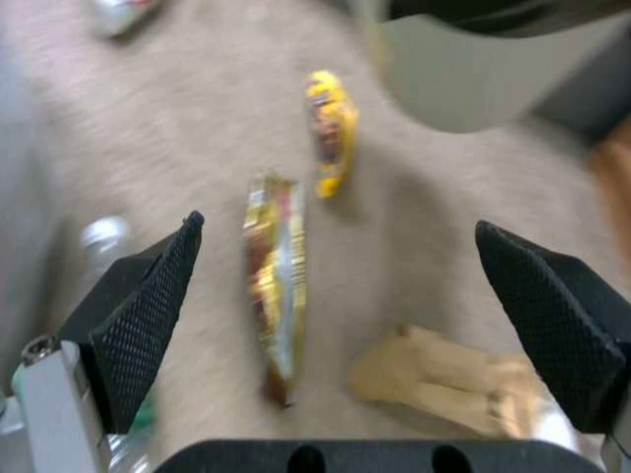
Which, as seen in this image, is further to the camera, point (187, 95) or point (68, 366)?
point (187, 95)

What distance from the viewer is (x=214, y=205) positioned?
0.40 meters

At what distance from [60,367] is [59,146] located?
412 millimetres

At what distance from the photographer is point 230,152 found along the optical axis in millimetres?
443

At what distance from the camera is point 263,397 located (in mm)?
335

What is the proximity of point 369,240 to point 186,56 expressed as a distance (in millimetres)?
351

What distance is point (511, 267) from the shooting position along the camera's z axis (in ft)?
0.34

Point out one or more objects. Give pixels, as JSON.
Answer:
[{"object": "flat glossy yellow wrapper", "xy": [277, 282]}]

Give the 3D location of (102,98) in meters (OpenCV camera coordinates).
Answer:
(-0.284, -0.137, 0.417)

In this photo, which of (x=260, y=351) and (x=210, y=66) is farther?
(x=210, y=66)

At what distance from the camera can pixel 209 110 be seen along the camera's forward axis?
46.1cm

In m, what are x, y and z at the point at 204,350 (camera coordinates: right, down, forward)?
(-0.119, 0.091, 0.335)

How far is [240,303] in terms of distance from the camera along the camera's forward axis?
14.38 inches

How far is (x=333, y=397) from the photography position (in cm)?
35.7

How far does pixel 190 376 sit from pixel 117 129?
0.848ft

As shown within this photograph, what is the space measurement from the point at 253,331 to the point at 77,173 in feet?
0.81

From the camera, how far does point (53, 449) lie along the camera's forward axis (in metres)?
0.06
